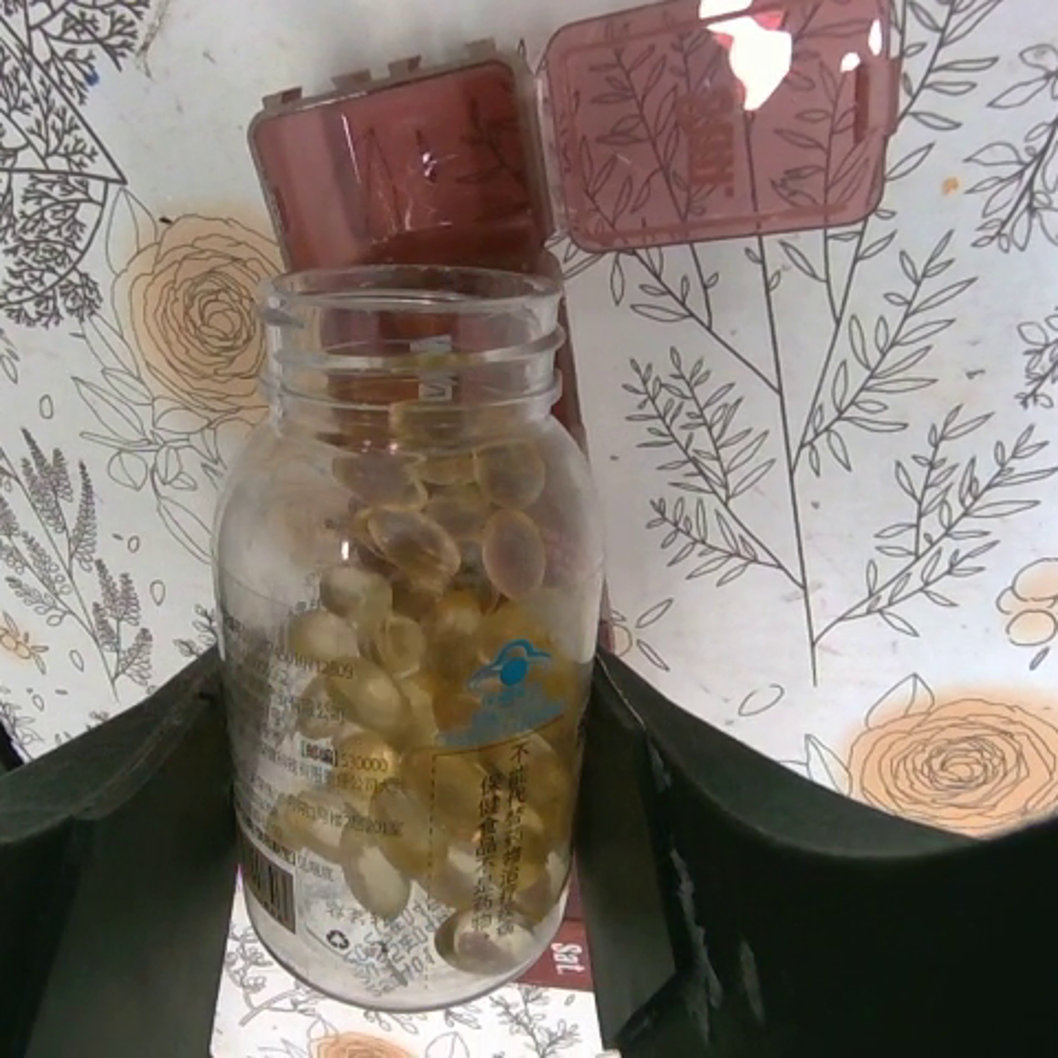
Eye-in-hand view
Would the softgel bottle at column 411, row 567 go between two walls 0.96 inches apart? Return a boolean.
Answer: False
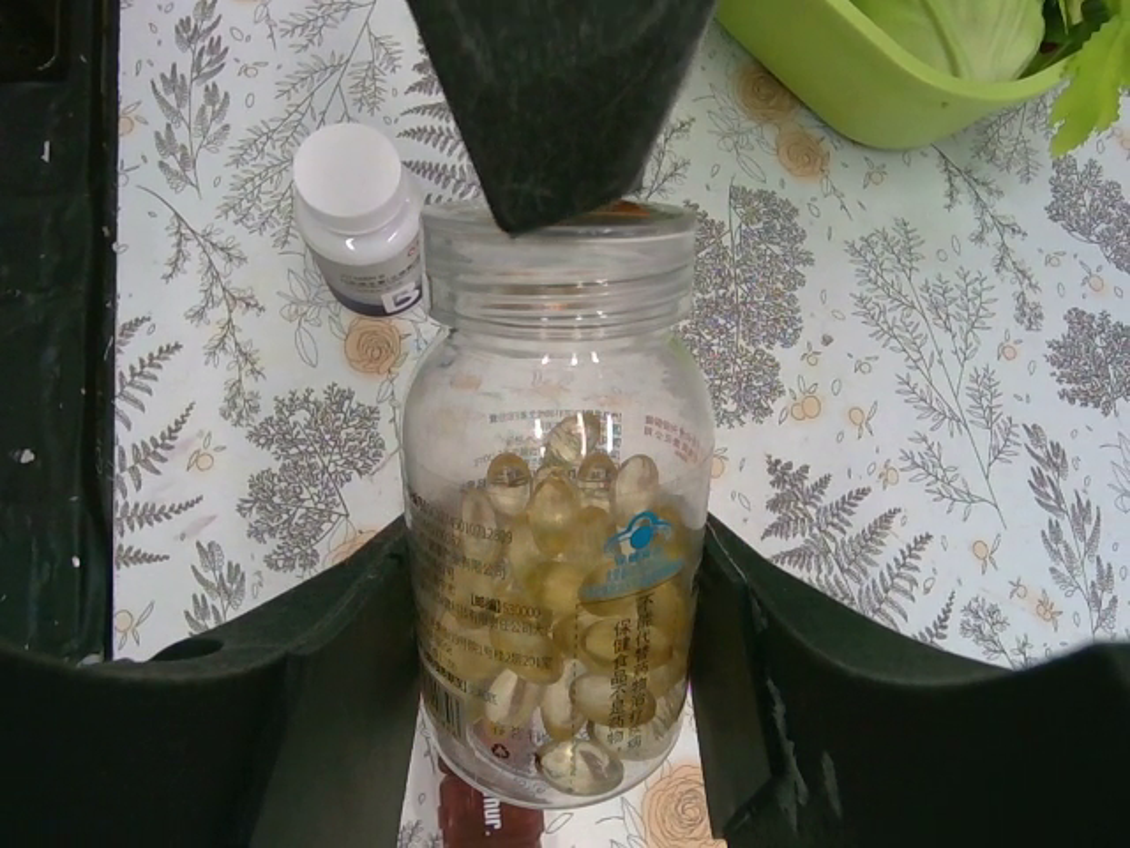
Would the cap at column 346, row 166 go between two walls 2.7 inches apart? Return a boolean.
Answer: True
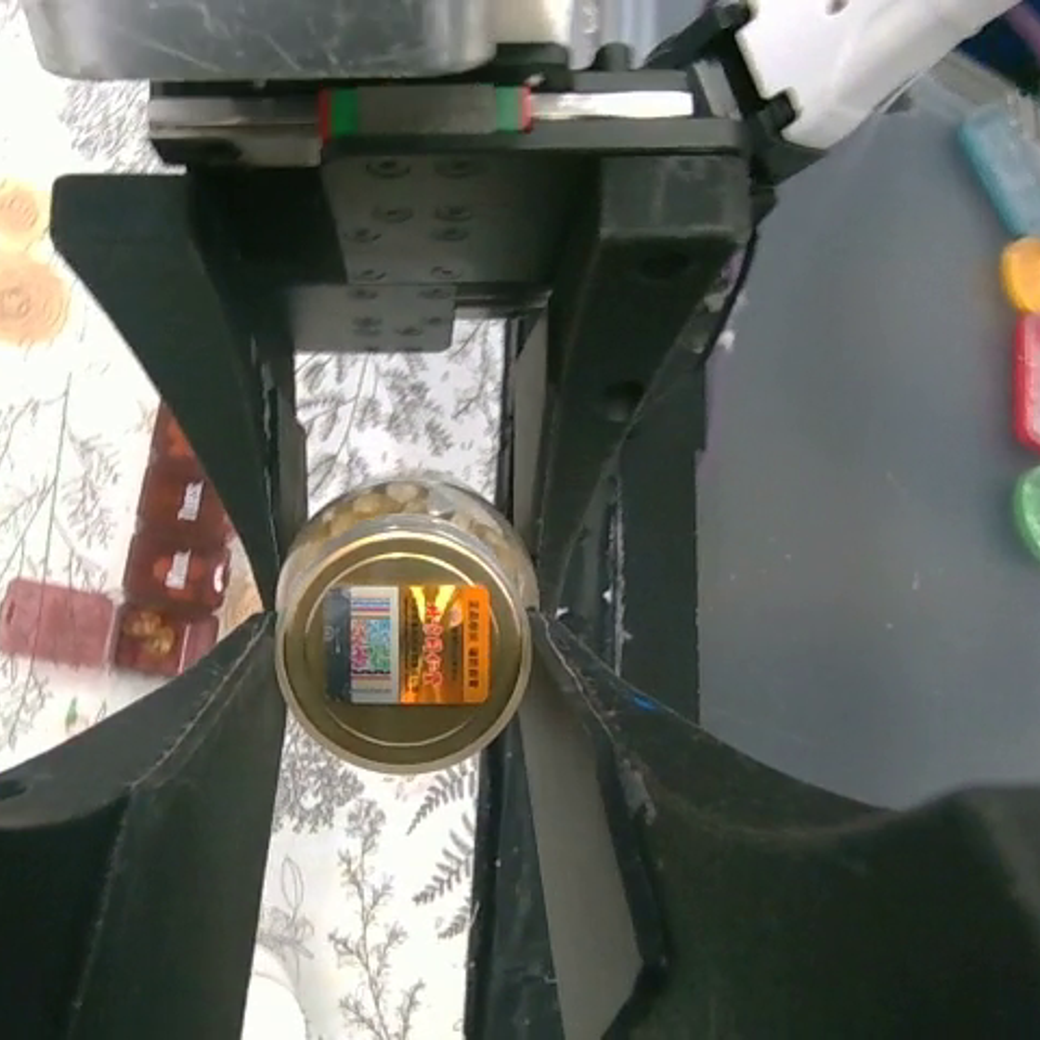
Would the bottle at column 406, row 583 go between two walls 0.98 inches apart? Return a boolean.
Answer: False
